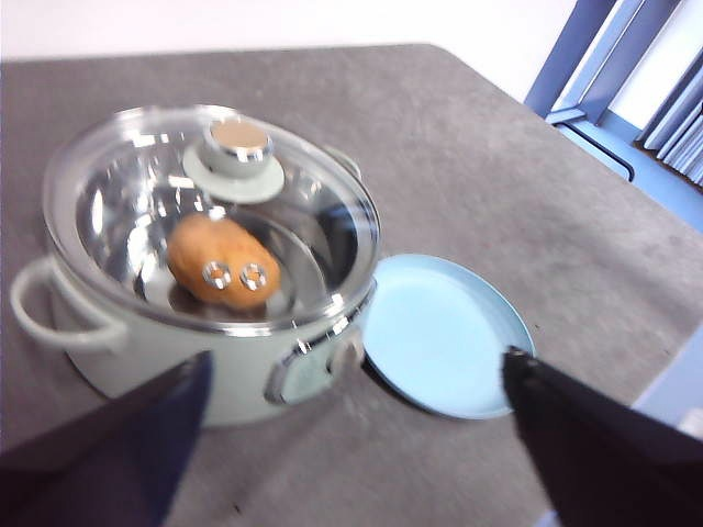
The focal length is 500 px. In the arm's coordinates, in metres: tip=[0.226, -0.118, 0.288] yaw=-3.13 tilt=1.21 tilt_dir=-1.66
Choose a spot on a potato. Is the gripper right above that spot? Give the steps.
Potato: pixel (201, 240)
Going straight down, the gripper lands: below the picture
Error right in the picture ≈ -0.085 m
Error up in the picture ≈ 0.223 m
Picture right, in the arm's axes = (cos(yaw), sin(yaw)) = (cos(-3.13), sin(-3.13)) = (-1.000, -0.012)
Picture up, in the arm's axes = (-sin(yaw), cos(yaw)) = (0.012, -1.000)
Move = error right * picture right + error up * picture up = -0.085 * (-1.000, -0.012) + 0.223 * (0.012, -1.000) = (0.088, -0.222) m
Target = tip + move = (0.226, -0.118) + (0.088, -0.222) = (0.314, -0.340) m
Distance to move = sqrt(0.088^2 + (-0.222)^2) = 0.239 m
Lined up (within 0.02 m)? 0.239 >= 0.02, so no
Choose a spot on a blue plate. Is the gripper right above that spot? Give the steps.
Blue plate: pixel (441, 328)
Going straight down, the gripper lands: below the picture
Error right in the picture ≈ 0.158 m
Error up in the picture ≈ 0.271 m
Picture right, in the arm's axes = (cos(yaw), sin(yaw)) = (cos(-3.13), sin(-3.13)) = (-1.000, -0.012)
Picture up, in the arm's axes = (-sin(yaw), cos(yaw)) = (0.012, -1.000)
Move = error right * picture right + error up * picture up = 0.158 * (-1.000, -0.012) + 0.271 * (0.012, -1.000) = (-0.155, -0.273) m
Target = tip + move = (0.226, -0.118) + (-0.155, -0.273) = (0.071, -0.391) m
Distance to move = sqrt((-0.155)^2 + (-0.273)^2) = 0.314 m
Lined up (within 0.02 m)? 0.314 >= 0.02, so no
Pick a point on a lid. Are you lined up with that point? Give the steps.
Lid: pixel (149, 167)
Going straight down, the gripper lands: below the picture
Error right in the picture ≈ -0.142 m
Error up in the picture ≈ 0.285 m
Picture right, in the arm's axes = (cos(yaw), sin(yaw)) = (cos(-3.13), sin(-3.13)) = (-1.000, -0.012)
Picture up, in the arm's axes = (-sin(yaw), cos(yaw)) = (0.012, -1.000)
Move = error right * picture right + error up * picture up = -0.142 * (-1.000, -0.012) + 0.285 * (0.012, -1.000) = (0.145, -0.283) m
Target = tip + move = (0.226, -0.118) + (0.145, -0.283) = (0.371, -0.401) m
Distance to move = sqrt(0.145^2 + (-0.283)^2) = 0.318 m
Lined up (within 0.02 m)? 0.318 >= 0.02, so no
